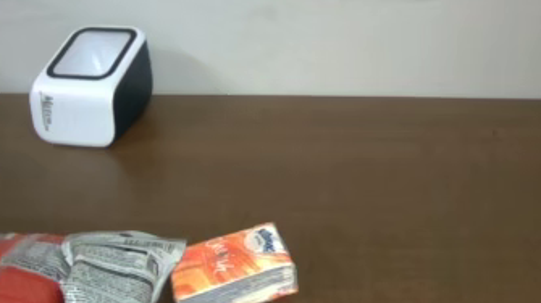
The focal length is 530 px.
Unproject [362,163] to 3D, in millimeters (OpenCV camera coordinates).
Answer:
(86, 11, 480)

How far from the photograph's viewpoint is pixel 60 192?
466 millimetres

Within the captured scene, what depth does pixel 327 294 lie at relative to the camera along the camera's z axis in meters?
0.34

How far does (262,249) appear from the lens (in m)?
0.33

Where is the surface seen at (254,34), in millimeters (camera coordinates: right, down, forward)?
(-17, -133, 601)

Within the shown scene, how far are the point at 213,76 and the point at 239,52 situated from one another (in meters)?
0.04

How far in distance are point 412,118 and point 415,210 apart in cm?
17.3

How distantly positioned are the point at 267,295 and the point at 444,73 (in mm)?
380

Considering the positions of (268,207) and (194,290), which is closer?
(194,290)

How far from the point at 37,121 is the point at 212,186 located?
20.3 cm

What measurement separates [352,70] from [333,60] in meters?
0.03

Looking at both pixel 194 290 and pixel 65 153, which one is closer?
pixel 194 290

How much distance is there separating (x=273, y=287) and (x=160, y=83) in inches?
15.26

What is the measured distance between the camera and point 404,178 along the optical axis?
1.497 feet

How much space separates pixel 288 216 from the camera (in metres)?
0.41

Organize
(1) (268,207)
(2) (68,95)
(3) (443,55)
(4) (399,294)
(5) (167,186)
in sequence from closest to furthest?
(4) (399,294)
(1) (268,207)
(5) (167,186)
(2) (68,95)
(3) (443,55)

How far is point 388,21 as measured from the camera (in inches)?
22.51

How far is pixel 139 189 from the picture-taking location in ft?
1.51

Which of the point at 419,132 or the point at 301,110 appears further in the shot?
the point at 301,110

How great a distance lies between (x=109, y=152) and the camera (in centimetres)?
52.5

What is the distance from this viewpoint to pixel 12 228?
1.387ft

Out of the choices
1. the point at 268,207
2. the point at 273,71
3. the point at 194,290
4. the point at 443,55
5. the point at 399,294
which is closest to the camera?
the point at 194,290

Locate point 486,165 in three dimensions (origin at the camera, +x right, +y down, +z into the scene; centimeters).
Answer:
(19.8, 1.3, 46.6)
